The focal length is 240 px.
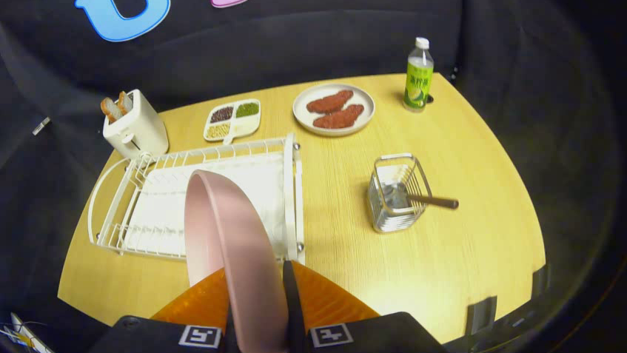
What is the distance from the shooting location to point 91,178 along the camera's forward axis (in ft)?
2.265

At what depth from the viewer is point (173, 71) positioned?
601mm

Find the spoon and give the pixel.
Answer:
[432,200]

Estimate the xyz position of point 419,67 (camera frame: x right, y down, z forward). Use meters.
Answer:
(0.245, -0.263, 0.447)

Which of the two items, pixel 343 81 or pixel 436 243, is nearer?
pixel 436 243

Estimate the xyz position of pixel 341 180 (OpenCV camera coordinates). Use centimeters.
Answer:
(5.3, 0.8, 45.2)

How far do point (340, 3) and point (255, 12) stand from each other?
0.808ft

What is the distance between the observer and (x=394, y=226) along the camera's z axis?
35.7cm

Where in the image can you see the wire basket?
(395, 194)

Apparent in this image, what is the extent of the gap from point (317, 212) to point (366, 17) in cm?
65.1

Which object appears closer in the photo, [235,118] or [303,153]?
[303,153]

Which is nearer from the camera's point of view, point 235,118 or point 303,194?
point 303,194

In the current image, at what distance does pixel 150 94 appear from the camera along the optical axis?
647 millimetres

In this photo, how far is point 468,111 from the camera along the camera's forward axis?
1.789ft

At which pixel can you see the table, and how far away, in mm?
[453, 260], 325 mm

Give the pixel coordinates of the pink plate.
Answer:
(231, 238)

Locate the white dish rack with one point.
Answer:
(162, 204)

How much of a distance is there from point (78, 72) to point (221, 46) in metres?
0.560

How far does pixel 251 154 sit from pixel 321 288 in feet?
1.400

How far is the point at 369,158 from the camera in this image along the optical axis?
0.480 m

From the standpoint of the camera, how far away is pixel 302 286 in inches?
4.33

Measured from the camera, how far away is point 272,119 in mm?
591
